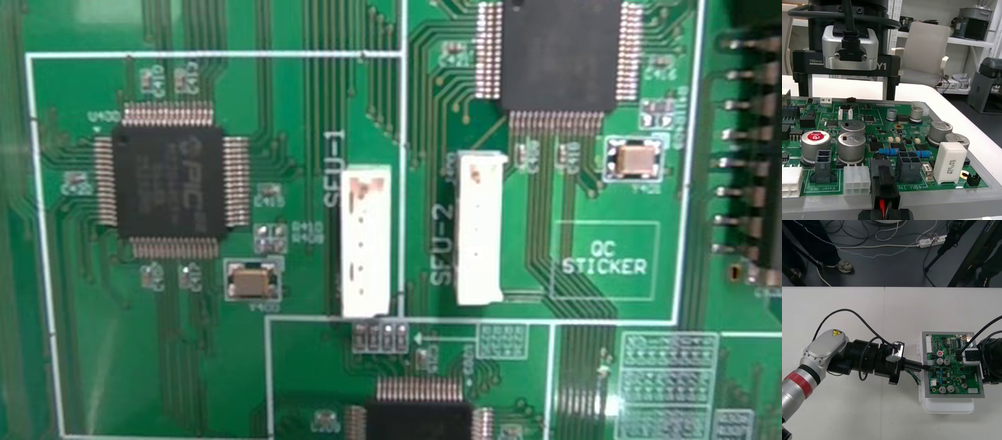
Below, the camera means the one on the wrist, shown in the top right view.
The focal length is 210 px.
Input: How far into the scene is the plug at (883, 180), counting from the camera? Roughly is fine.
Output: 11 cm
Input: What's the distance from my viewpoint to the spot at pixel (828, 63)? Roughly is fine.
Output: 15 cm
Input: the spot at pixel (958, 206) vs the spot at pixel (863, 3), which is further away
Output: The spot at pixel (863, 3)
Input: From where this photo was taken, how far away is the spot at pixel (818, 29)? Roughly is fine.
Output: 21 cm
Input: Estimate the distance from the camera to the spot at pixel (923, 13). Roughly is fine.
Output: 292 cm
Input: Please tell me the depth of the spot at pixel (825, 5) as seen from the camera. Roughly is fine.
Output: 21 cm
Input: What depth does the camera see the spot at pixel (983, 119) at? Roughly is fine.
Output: 268 cm
